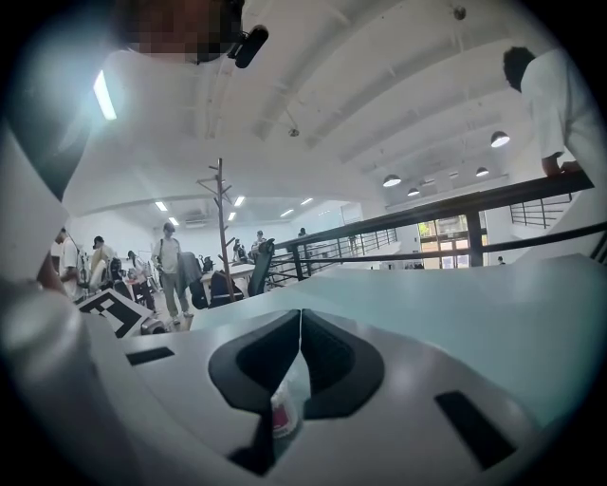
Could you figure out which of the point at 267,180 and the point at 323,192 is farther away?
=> the point at 323,192
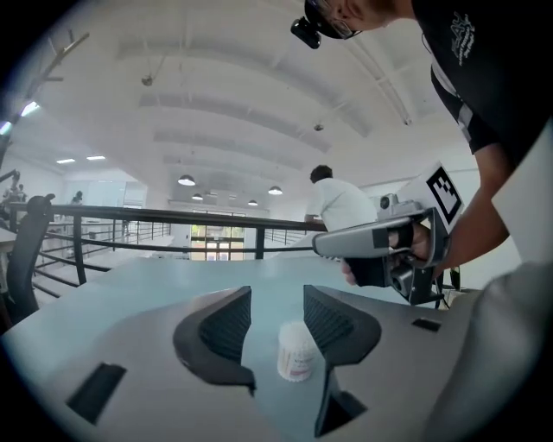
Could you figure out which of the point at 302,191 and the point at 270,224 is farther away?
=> the point at 302,191
